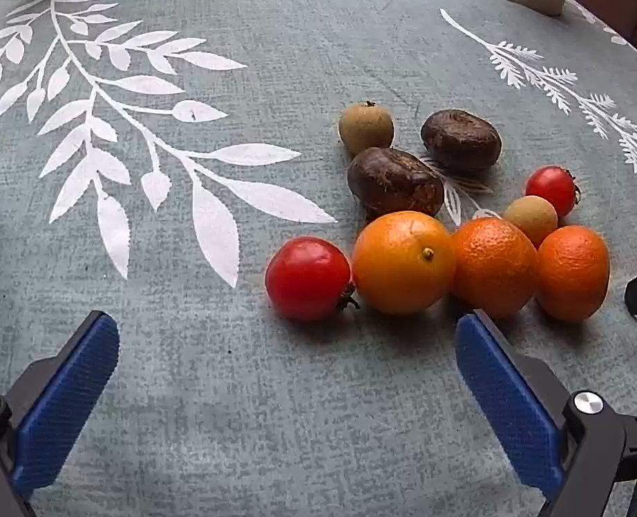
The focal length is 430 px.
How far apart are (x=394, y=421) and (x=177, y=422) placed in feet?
0.23

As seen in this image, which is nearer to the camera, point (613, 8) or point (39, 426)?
point (39, 426)

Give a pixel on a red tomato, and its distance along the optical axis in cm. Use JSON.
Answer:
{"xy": [308, 277], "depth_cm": 14.0}

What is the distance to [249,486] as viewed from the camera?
0.12 m

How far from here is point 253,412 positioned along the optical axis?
132 mm

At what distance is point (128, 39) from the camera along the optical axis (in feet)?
0.80

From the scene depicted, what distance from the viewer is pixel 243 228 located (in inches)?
6.87

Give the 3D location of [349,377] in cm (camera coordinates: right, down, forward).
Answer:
(1.1, 4.1, 14.3)

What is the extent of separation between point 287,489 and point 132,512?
5.0 cm

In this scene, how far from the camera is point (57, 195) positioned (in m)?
0.17

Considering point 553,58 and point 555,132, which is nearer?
point 555,132

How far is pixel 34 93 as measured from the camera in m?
0.20

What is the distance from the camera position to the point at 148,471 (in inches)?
4.53

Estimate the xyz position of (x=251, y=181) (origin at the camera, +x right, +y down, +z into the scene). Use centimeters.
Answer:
(-3.0, -3.5, 18.9)

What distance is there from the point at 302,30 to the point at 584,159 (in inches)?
8.25

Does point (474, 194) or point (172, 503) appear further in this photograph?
point (474, 194)

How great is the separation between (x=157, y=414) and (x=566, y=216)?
211mm

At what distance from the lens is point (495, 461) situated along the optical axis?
0.421 ft
